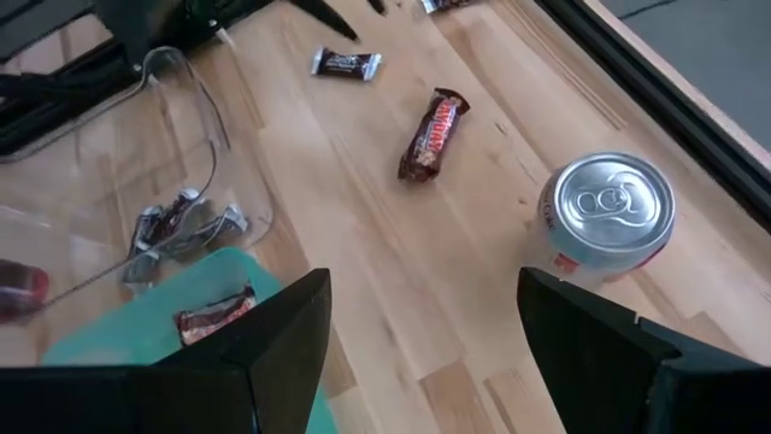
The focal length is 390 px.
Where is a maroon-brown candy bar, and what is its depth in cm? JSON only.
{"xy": [448, 106], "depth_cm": 35.4}
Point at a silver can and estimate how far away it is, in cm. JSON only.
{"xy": [600, 229], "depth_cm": 18.8}
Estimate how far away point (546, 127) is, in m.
0.346
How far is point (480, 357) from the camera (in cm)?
29.5
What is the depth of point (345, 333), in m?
0.324
